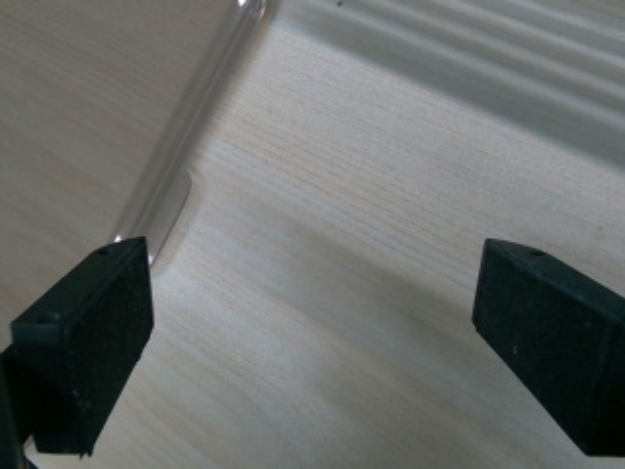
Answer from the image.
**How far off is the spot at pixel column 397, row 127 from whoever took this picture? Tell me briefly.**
0.139 m.

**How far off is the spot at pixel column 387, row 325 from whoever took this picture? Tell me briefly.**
0.135 m.

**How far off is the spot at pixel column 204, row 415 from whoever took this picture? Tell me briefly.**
0.144 m.

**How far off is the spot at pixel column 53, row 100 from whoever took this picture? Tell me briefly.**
0.168 m.

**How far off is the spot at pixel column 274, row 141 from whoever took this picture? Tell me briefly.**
0.147 m.

